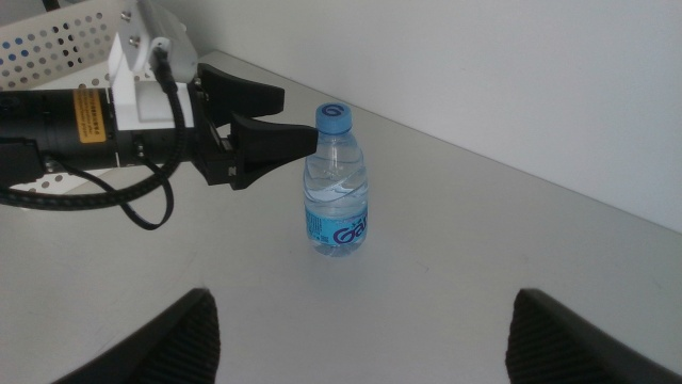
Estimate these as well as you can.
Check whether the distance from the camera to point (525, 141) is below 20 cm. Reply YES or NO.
NO
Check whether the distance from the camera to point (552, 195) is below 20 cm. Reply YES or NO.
NO
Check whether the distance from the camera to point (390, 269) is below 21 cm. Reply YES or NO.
NO
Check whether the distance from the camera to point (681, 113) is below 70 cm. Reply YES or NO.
YES
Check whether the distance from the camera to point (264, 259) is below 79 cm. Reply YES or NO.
YES
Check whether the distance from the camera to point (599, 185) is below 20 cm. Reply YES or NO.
NO
